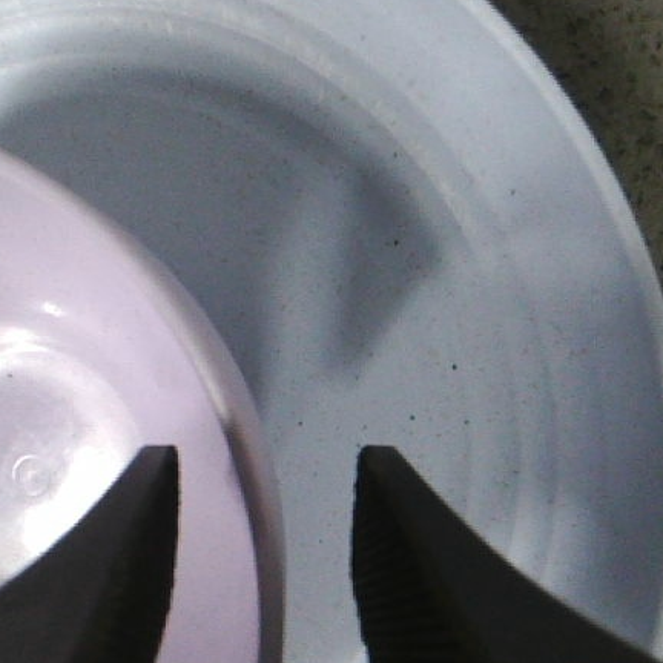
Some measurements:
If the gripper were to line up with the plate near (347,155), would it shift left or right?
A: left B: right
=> B
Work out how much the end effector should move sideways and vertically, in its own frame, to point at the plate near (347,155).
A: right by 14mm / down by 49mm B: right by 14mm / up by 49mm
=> B
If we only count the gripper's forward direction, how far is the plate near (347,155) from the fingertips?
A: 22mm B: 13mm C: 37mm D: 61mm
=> C
